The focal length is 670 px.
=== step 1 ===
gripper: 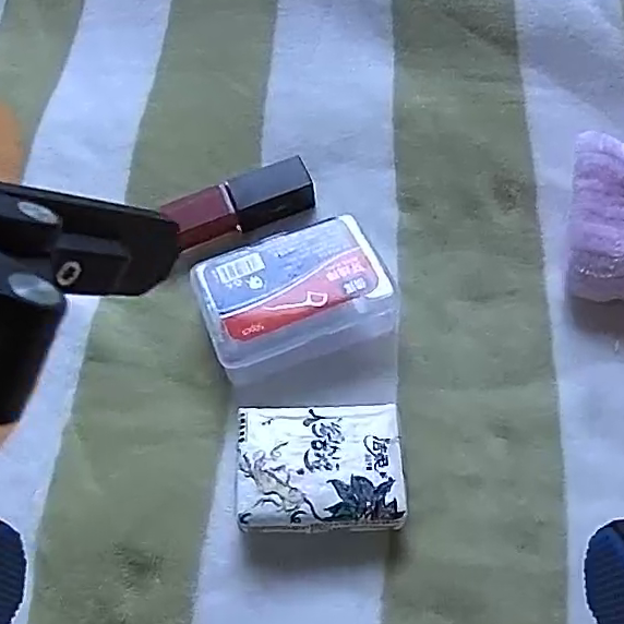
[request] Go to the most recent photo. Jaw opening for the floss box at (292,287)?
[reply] 55 mm
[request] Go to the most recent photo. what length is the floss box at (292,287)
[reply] 78 mm
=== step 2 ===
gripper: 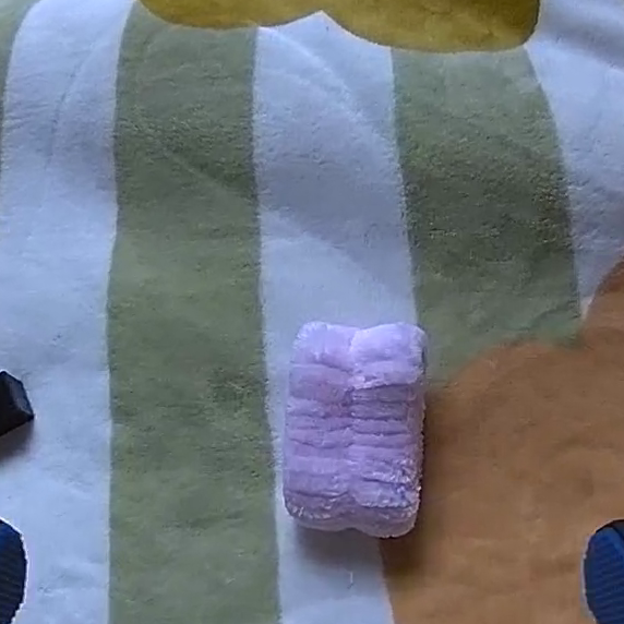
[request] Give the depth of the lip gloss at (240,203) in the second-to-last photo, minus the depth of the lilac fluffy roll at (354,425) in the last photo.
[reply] 70 mm
